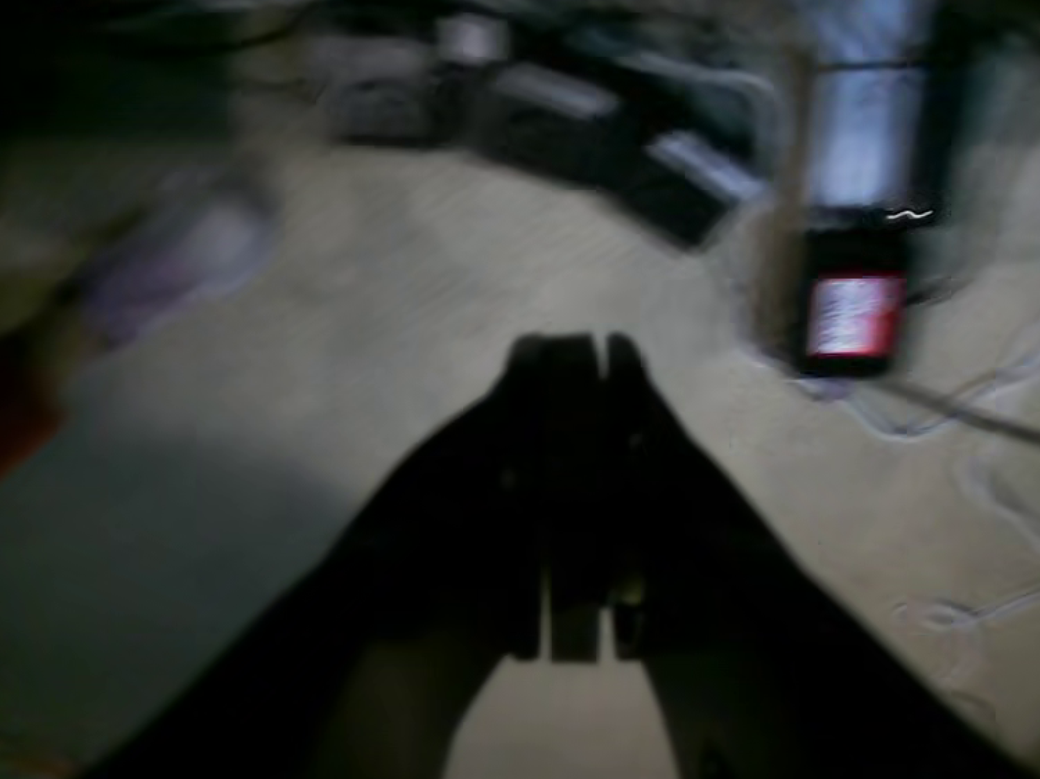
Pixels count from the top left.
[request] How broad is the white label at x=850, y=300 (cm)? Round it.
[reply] To grasp the white label at x=850, y=300, the gripper must open about 7 cm.
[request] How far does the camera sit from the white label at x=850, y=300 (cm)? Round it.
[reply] From the viewpoint of this photo, the white label at x=850, y=300 is 65 cm away.
